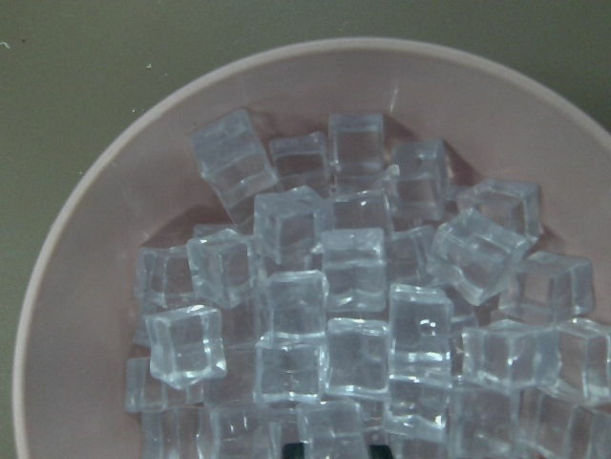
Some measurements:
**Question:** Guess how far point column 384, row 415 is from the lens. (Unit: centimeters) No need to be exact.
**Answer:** Approx. 16 cm.

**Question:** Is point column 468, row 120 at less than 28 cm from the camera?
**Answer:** Yes.

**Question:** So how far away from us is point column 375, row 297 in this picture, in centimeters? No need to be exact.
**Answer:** Approx. 16 cm.

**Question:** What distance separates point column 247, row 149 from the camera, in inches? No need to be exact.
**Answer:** Approx. 6 in.

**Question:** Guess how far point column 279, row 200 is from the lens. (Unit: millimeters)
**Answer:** Approx. 163 mm.

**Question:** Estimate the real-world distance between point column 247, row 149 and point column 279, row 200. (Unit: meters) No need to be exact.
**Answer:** Approx. 0.02 m.

